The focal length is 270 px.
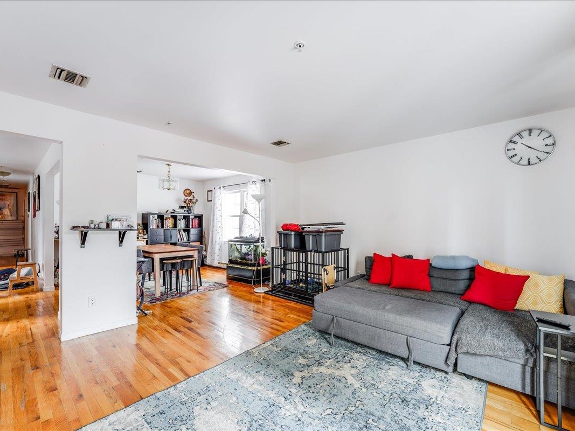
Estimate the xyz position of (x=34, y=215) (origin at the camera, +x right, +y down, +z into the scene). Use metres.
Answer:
(-5.96, -0.01, 6.35)

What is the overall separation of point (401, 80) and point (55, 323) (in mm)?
4532

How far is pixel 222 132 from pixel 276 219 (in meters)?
2.04

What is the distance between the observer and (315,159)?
16.7ft

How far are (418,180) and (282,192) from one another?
7.76ft

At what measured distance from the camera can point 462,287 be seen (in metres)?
3.13

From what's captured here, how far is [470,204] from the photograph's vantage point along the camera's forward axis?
3.46 m

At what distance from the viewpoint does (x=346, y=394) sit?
2.01m

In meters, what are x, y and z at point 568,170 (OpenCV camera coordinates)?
(2.87, -0.46, 2.86)

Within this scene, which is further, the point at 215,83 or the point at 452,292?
the point at 452,292

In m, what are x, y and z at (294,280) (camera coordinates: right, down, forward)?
(0.11, 1.11, 4.65)

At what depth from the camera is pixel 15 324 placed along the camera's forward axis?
3.20 m

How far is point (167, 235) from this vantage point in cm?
686

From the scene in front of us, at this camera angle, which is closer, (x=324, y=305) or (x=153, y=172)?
(x=324, y=305)

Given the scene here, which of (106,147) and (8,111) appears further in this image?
(106,147)

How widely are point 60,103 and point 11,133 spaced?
19.5 inches

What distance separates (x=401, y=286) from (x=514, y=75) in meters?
2.31

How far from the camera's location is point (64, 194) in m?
2.80

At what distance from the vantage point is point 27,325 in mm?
3191

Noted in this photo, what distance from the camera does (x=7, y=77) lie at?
217cm

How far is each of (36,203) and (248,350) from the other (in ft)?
19.5

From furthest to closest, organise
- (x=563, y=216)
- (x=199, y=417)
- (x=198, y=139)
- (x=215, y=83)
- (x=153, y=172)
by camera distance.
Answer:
1. (x=153, y=172)
2. (x=198, y=139)
3. (x=563, y=216)
4. (x=215, y=83)
5. (x=199, y=417)

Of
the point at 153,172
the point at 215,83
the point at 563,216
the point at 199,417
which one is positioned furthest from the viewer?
the point at 153,172
